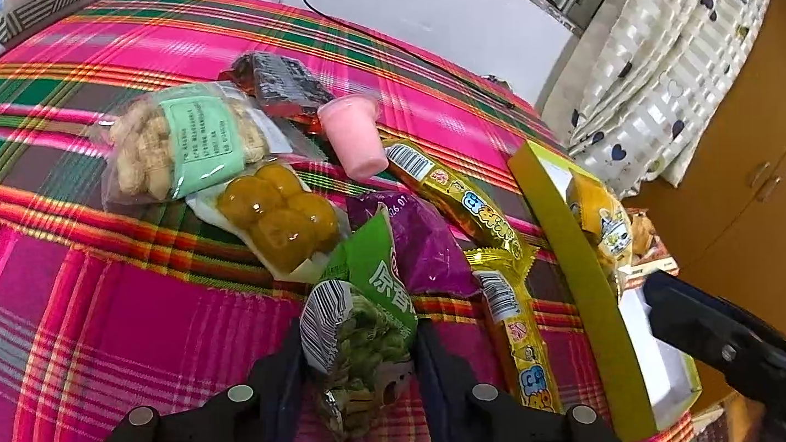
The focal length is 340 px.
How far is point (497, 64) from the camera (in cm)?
66.7
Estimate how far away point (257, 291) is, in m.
0.136
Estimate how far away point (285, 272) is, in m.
0.138
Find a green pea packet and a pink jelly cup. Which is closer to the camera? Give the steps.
Green pea packet: pixel (359, 321), depth ≈ 9.4 cm
Pink jelly cup: pixel (349, 117), depth ≈ 18.8 cm
Depths: 9.4 < 18.8
Closer to the camera: green pea packet
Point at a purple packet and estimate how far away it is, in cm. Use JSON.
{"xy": [432, 264], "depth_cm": 13.8}
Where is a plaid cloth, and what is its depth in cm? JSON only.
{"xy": [129, 289], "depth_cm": 11.3}
